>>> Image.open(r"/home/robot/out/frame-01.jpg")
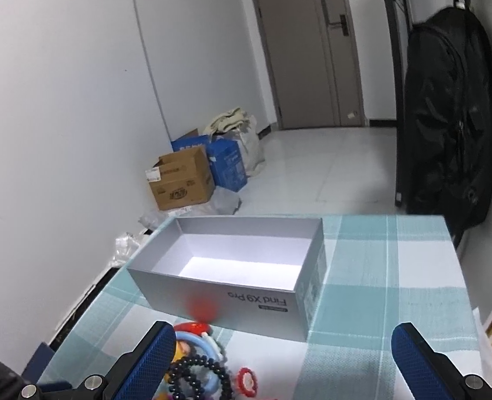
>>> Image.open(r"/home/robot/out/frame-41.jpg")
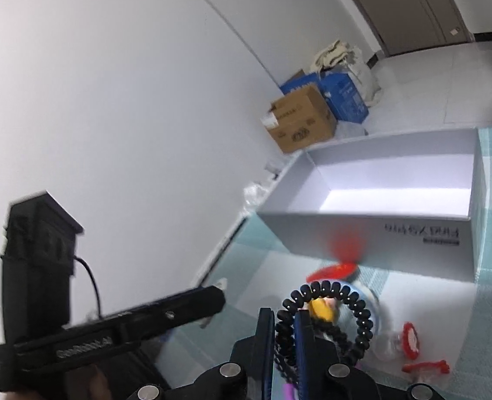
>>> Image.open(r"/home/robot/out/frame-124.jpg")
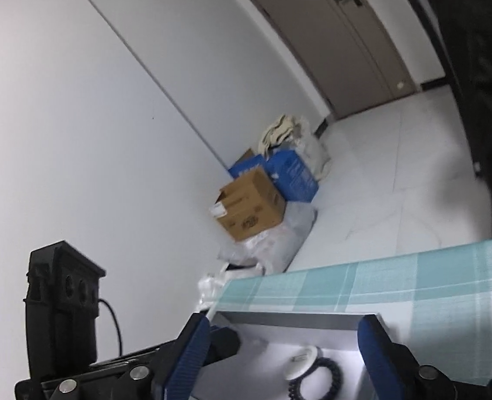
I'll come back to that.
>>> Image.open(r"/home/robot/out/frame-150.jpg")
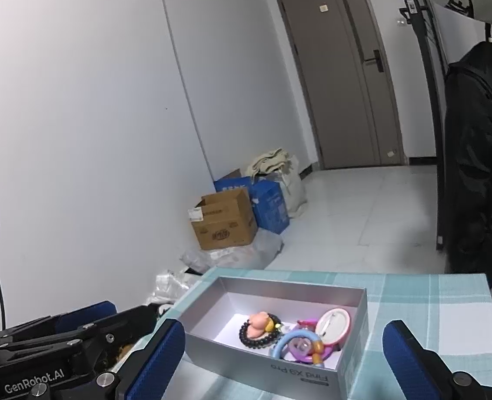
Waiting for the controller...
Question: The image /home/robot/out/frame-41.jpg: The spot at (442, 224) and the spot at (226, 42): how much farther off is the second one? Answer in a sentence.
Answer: Relative to the spot at (442, 224), the spot at (226, 42) is further back by 41.1 inches.

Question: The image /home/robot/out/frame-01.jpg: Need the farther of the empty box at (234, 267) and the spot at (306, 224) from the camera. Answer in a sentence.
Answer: From the camera's viewpoint, the farther of the empty box at (234, 267) and the spot at (306, 224) is the empty box at (234, 267).

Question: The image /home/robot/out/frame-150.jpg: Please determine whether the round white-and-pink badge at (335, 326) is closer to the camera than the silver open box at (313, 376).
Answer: No

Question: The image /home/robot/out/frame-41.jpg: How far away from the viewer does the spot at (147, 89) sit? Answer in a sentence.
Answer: The range from the camera to the spot at (147, 89) is 37.9 inches.

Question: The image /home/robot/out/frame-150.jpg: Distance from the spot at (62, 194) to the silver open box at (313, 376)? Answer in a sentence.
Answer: distance from the silver open box at (313, 376) to the spot at (62, 194) is roughly 39.7 inches

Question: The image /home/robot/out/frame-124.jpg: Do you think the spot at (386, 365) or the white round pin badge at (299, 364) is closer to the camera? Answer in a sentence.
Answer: Of the two, the spot at (386, 365) and the white round pin badge at (299, 364), the one nearest the camera is the spot at (386, 365).

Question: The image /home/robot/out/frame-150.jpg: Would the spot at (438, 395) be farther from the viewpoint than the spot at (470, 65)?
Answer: No

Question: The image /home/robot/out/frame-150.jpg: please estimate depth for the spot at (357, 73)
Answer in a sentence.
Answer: The spot at (357, 73) sits 81.0 inches from the camera.

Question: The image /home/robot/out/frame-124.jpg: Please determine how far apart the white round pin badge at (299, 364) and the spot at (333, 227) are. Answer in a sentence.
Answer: The distance separating the white round pin badge at (299, 364) and the spot at (333, 227) is roughly 37.7 inches.

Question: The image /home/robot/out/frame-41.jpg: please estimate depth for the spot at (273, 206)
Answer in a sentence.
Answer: The image puts the spot at (273, 206) at a depth of 10.1 inches.

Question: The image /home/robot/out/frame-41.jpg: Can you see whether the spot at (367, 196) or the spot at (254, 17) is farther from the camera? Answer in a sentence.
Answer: Of the pair the spot at (367, 196) and the spot at (254, 17), the one farther out is the spot at (254, 17).

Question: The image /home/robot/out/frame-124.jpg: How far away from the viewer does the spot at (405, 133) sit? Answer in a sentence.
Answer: The spot at (405, 133) is at a depth of 54.2 inches.

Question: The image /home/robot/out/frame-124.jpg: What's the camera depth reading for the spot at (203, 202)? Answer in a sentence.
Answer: By my estimate, the spot at (203, 202) is 50.2 inches from the camera.

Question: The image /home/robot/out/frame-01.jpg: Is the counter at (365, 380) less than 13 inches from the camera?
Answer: Yes

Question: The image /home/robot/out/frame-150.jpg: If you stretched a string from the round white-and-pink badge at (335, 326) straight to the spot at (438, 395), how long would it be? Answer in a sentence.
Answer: The Euclidean distance from the round white-and-pink badge at (335, 326) to the spot at (438, 395) measures 7.7 inches.

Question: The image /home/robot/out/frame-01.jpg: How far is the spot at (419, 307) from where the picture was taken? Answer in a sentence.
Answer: The camera sees the spot at (419, 307) at a depth of 7.2 inches.

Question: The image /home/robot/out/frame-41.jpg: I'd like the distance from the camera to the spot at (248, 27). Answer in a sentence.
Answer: The spot at (248, 27) is at a depth of 48.7 inches.

